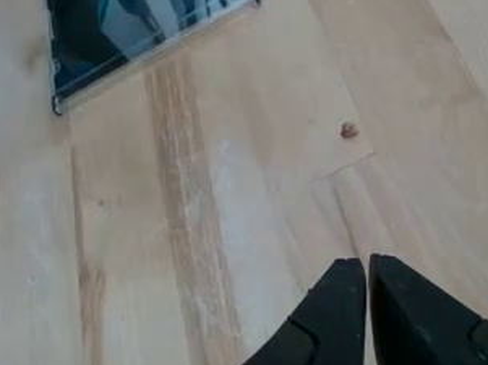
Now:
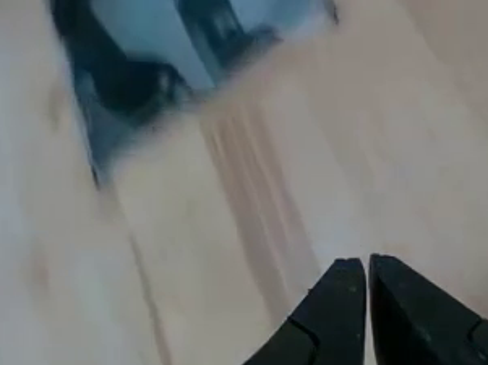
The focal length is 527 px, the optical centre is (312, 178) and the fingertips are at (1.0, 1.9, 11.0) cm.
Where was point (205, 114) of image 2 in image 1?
[149, 62]
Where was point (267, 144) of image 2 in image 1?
[191, 85]
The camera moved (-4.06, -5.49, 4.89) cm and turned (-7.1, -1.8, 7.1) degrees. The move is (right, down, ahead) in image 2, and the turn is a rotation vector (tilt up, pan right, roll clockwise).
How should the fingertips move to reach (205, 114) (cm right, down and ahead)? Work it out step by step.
Match in image 1: (149, 62)
Lens distortion: small
Without the rotation = (149, 62) rotated by (7.1, 1.8, -7.1) degrees = (144, 14)
Disparity in y = 14 − 114 = -100 px
Pixels from centre = 14 − 178 = -164 px
Depth = (focal length × move down − pixels from centre × move ahead) / disparity = (527 × (-5.49) − (-164) × 4.89) / (-100) = (-2893.23 − (-801.96)) / (-100) = -2091.27 / (-100) = 20.9 cm
Right of the camera = (x − centre x) × depth / focal length = (205 − 312) × 20.9 / 527 = -4.2 cm
Down from the camera = (y − centre y) × depth / focal length = (114 − 178) × 20.9 / 527 = -2.5 cm
From the fingertips = (right, down, depth) − fingertips = (-4.2, -2.5, 20.9) − (1.0, 1.9, 11.0) = (-5.2, -4.4, 9.9) cm
Would closing now pinch that exact spot? no
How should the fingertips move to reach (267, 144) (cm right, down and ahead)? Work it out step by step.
Match in image 1: (191, 85)
Lens distortion: small
Without the rotation = (191, 85) rotated by (7.1, 1.8, -7.1) degrees = (190, 32)
Disparity in y = 32 − 144 = -112 px
Pixels from centre = 32 − 178 = -146 px
Depth = (focal length × move down − pixels from centre × move ahead) / disparity = (527 × (-5.49) − (-146) × 4.89) / (-112) = (-2893.23 − (-713.94)) / (-112) = -2179.29 / (-112) = 19.5 cm
Right of the camera = (x − centre x) × depth / focal length = (267 − 312) × 19.5 / 527 = -1.7 cm
Down from the camera = (y − centre y) × depth / focal length = (144 − 178) × 19.5 / 527 = -1.3 cm
From the fingertips = (right, down, depth) − fingertips = (-1.7, -1.3, 19.5) − (1.0, 1.9, 11.0) = (-2.7, -3.2, 8.5) cm
Would closing now pinch that exact spot? no
